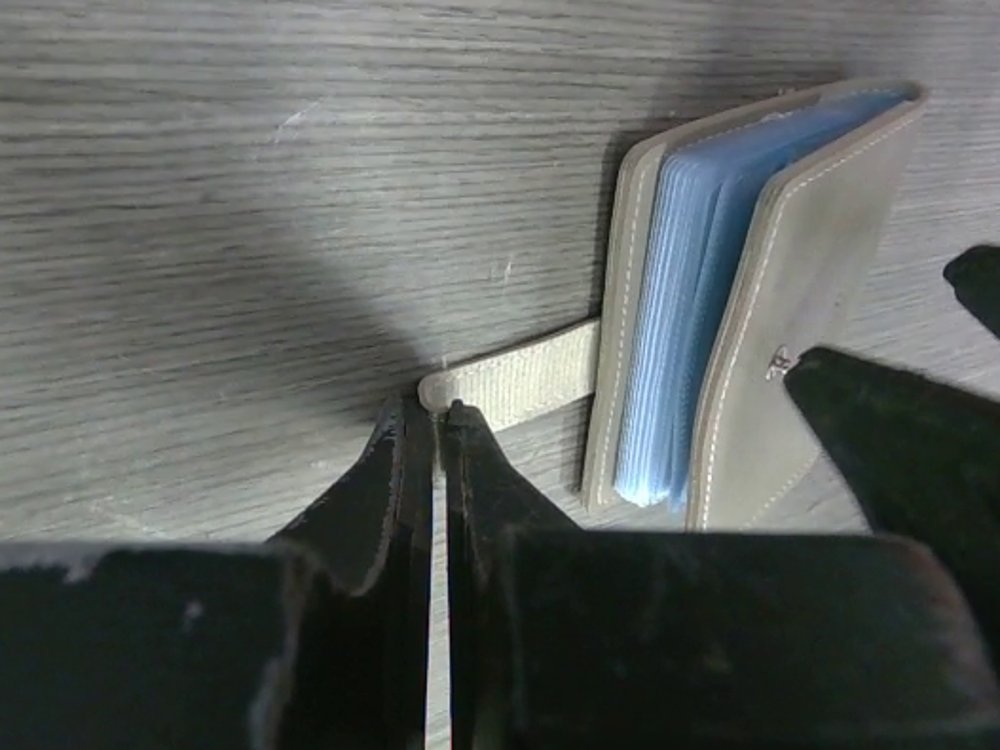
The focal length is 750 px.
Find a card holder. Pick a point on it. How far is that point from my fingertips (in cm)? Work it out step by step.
Where the fingertips would meet: at (434, 418), depth ~ 14.9 cm
Card holder: at (746, 447), depth ~ 16.7 cm
Forward = object depth - fingertip depth = 16.7 - 14.9 = 1.8 cm
Right of the fingertips ~ 7.0 cm
Down from the fingertips ~ 0.9 cm
Distance = sqrt(forward**2 + right**2 + down**2) = sqrt(1.8**2 + 7.0**2 + 0.9**2) = 7.3 cm
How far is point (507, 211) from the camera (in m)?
0.14
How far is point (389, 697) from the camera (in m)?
0.06
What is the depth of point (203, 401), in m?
0.13
